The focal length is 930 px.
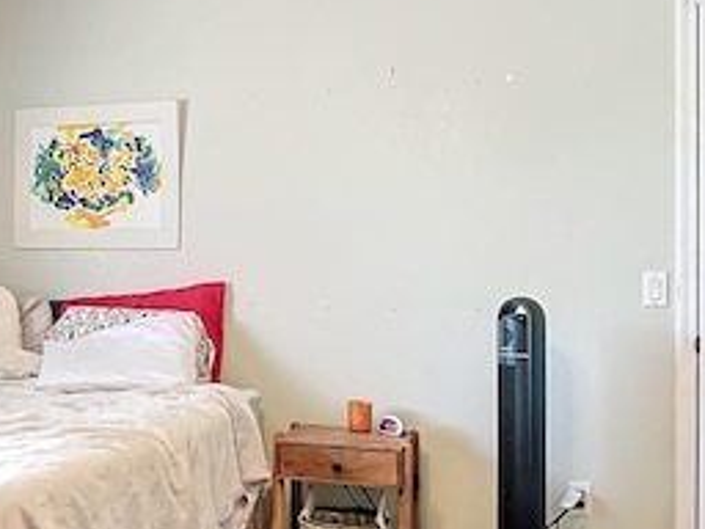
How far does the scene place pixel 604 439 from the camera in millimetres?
3354

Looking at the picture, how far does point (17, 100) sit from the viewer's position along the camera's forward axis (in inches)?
147

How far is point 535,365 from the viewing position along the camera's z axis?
3.07m

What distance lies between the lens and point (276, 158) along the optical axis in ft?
11.7

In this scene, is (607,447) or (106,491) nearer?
(106,491)

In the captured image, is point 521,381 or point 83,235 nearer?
point 521,381

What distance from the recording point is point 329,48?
354 centimetres

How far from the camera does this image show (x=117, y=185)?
11.9ft

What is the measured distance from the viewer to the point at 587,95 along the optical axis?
3.40 metres

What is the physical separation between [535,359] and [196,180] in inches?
56.0

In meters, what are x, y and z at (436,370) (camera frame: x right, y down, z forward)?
(0.28, 0.38, 3.44)

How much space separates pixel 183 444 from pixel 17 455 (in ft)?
2.20

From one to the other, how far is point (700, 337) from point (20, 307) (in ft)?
8.11

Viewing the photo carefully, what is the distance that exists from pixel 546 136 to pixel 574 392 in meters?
0.89

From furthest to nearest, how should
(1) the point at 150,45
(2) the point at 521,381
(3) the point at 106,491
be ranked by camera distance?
(1) the point at 150,45 > (2) the point at 521,381 > (3) the point at 106,491

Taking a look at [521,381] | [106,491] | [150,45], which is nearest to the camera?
[106,491]

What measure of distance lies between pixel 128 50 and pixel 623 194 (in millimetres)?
1926

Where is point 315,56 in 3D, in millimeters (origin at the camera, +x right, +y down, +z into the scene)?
(-155, -787, 3542)

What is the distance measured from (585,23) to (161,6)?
1.57 m

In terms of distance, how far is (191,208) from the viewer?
359cm

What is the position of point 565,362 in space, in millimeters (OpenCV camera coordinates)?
(703, 336, 3377)

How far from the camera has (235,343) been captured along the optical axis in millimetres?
3548

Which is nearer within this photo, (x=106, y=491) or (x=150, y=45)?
(x=106, y=491)
